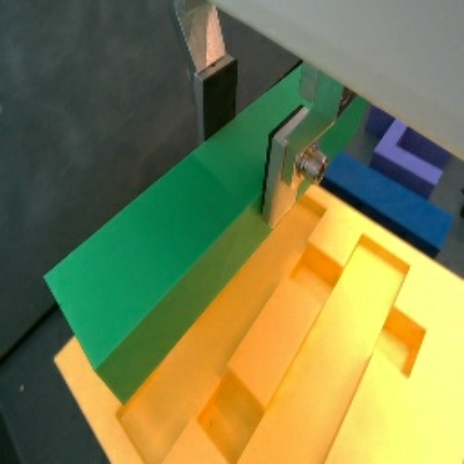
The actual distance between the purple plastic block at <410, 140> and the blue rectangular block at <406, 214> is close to 12.7 cm.
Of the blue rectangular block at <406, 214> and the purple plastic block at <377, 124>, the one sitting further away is the purple plastic block.
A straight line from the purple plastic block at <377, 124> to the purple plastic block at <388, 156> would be 7.2 cm long.
